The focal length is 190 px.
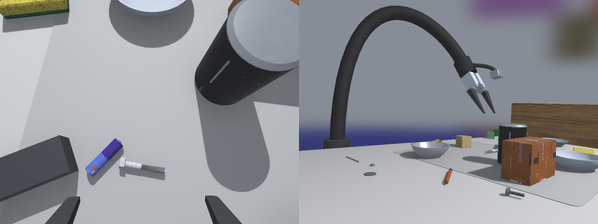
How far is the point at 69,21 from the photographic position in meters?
0.28

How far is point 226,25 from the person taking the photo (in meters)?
0.17

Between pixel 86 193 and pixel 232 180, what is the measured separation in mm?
177

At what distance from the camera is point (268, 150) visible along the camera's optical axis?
24.9cm

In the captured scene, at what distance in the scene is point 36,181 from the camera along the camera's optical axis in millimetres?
199

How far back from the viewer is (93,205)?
225 mm

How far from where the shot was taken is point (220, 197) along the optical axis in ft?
0.77

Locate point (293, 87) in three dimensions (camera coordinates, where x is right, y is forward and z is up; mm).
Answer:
(197, 272, 34)

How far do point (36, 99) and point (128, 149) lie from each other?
14.1 cm

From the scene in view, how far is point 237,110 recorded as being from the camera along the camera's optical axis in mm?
261

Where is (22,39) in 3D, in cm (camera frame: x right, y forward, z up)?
(-18.6, 27.4, 10.6)

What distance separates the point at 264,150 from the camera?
0.25 metres

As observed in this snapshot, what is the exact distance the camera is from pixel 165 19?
0.29 meters

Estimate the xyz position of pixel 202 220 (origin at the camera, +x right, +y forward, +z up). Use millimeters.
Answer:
(61, 226, -126)

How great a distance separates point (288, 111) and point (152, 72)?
18.8cm

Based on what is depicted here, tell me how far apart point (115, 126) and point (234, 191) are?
0.544ft

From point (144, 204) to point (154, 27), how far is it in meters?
0.24

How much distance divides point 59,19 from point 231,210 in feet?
1.14
